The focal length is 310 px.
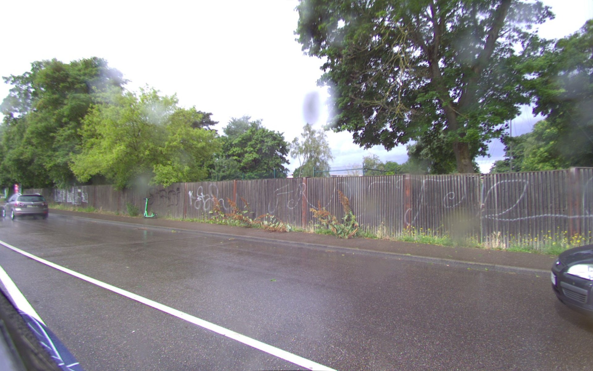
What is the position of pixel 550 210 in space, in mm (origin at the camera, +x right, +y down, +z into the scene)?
(6481, 630, 7709)

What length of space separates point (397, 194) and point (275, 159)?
58.0 m

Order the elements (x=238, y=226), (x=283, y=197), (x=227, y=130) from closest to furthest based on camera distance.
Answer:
1. (x=283, y=197)
2. (x=238, y=226)
3. (x=227, y=130)

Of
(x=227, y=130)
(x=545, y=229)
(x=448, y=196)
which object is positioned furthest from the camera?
(x=227, y=130)

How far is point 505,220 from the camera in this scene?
8257 mm

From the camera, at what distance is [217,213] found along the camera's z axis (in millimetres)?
15178

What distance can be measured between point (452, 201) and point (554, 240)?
240cm

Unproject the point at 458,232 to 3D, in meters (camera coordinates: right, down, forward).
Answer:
(4.83, 1.34, 8.93)

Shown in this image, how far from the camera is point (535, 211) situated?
25.9 ft

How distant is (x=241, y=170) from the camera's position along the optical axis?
73.6 meters

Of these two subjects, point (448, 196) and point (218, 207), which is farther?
point (218, 207)

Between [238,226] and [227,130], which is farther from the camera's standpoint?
[227,130]

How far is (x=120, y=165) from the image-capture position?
59.8ft

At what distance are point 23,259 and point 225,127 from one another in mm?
68546

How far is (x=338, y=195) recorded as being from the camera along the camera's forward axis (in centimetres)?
1124

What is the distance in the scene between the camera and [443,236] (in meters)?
9.12

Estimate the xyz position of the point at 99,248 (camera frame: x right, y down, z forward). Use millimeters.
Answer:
(-5439, 1753, 8736)

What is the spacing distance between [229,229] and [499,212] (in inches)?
372

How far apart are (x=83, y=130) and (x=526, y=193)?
26318 millimetres

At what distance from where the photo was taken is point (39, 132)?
22673 mm

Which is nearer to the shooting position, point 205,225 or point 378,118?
point 205,225

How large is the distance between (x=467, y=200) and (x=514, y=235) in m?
1.38

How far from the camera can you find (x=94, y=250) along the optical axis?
8191 millimetres
